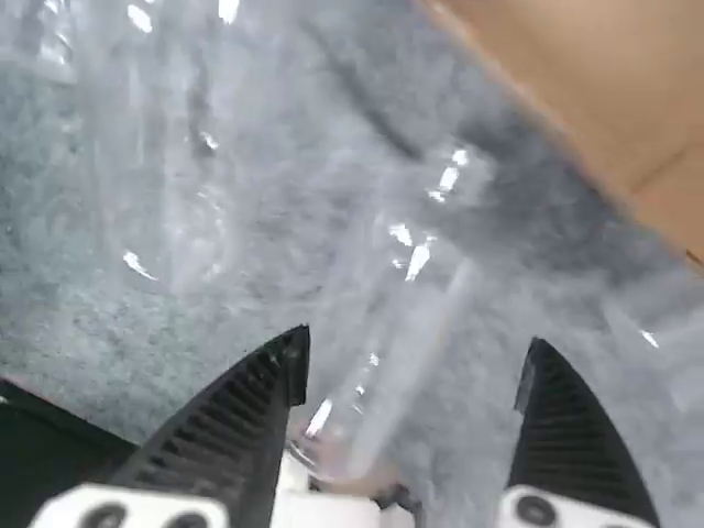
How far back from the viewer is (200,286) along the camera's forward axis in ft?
0.585

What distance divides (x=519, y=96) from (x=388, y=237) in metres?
0.059

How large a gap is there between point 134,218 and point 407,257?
0.093 m

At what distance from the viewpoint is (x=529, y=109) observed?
0.492 feet

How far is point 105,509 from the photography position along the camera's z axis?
0.236ft

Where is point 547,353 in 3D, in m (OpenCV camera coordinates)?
(0.044, 0.021, 0.117)

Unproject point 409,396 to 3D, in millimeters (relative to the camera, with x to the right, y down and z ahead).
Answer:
(19, 53, 199)

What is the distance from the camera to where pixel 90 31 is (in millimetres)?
143

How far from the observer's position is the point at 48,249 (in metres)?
0.173

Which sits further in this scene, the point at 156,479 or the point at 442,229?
the point at 442,229

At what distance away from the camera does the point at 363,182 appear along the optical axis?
160 millimetres

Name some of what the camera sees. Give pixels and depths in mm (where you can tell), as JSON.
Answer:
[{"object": "cardboard box", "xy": [572, 65], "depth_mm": 144}, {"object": "clear bottle", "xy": [424, 298]}]

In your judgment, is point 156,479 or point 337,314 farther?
point 337,314

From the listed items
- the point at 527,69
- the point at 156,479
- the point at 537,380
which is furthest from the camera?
the point at 527,69

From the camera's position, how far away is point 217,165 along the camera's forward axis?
0.159 meters

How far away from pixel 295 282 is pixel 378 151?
5.5 centimetres

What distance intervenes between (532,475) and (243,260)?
12.0 centimetres

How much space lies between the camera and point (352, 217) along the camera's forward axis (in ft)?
0.544
